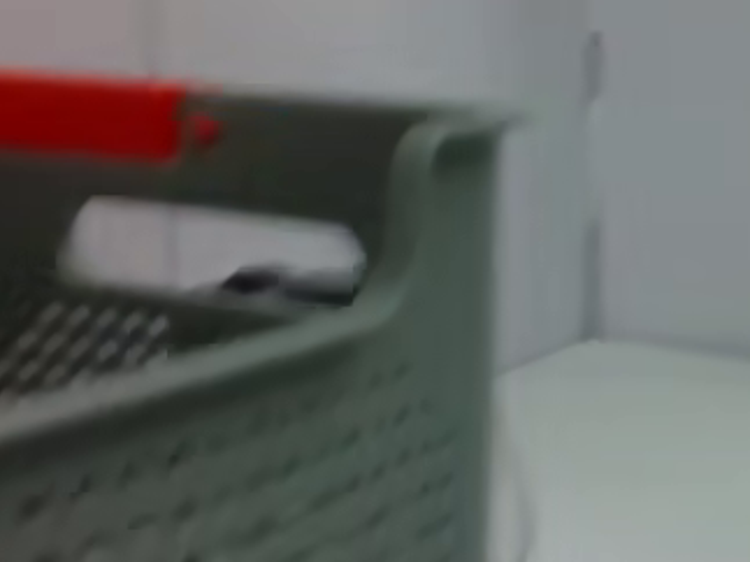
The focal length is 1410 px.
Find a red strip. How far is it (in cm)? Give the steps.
Location: (114, 119)
Endpoints: (7, 150), (10, 76)
Size in the image = sqrt((10 - 7)^2 + (150 - 76)^2) = 74 px
True size: about 2.3 cm
Depth = focal length * true size / size in the image = 1410 * 2.3 / 74 = 43.8 cm
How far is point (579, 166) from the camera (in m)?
0.93
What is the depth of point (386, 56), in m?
0.72
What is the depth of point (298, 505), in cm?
27.5
